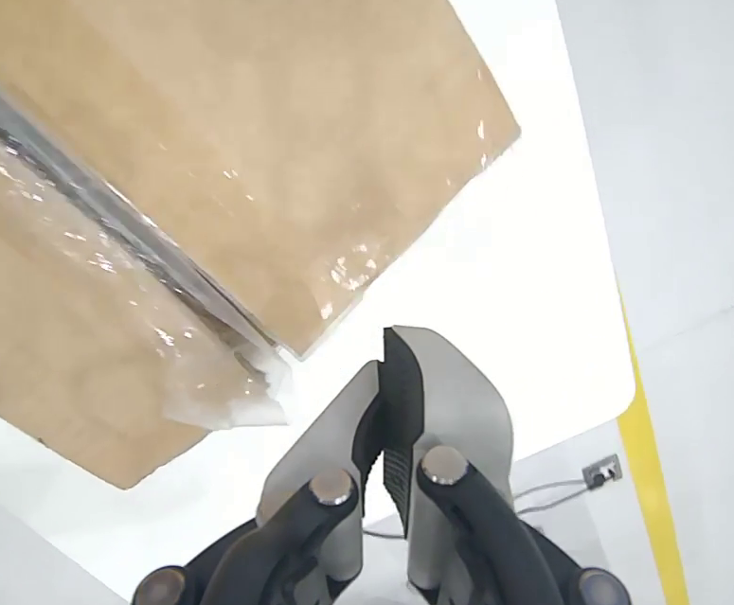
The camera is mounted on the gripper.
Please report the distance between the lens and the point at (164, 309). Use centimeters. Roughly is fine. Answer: Around 16 cm.
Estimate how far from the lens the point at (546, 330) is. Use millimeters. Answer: Around 381 mm.
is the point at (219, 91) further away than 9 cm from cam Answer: Yes.
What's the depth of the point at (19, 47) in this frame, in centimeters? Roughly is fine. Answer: Around 12 cm.
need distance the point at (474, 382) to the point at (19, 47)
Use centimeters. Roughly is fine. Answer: Around 14 cm.
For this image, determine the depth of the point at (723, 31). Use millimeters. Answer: Around 848 mm.
